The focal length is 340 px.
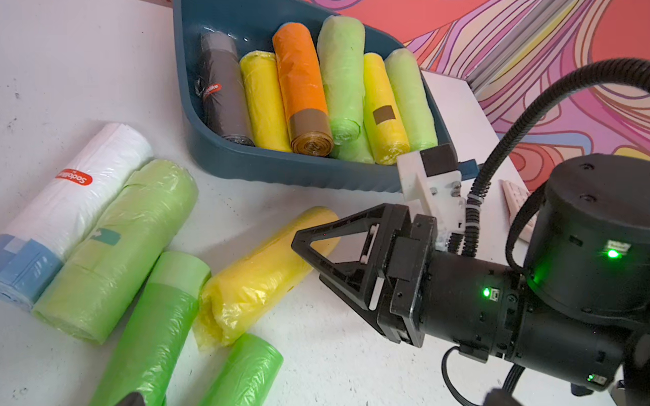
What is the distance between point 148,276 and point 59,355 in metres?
0.073

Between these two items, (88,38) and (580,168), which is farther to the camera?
(88,38)

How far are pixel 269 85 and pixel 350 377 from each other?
302mm

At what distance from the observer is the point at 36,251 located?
209 mm

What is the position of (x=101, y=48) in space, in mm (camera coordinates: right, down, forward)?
(-239, -154, 360)

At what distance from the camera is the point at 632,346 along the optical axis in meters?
0.185

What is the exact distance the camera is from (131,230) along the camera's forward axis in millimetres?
239

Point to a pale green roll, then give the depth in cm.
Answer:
(124, 247), 23.1 cm

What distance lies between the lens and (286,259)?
0.291 m

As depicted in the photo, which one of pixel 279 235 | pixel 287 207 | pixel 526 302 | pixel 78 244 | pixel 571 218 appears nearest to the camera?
pixel 571 218

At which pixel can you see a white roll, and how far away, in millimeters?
[76, 196], 239 millimeters

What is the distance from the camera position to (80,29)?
359 mm

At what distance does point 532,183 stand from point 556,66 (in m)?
0.216

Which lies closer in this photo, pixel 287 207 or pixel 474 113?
pixel 287 207

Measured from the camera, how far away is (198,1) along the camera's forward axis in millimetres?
407

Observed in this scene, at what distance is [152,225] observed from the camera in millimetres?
249

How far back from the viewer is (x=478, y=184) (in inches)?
9.79

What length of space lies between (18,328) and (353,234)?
242 millimetres

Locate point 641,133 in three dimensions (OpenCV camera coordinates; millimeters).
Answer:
(527, -106, 594)
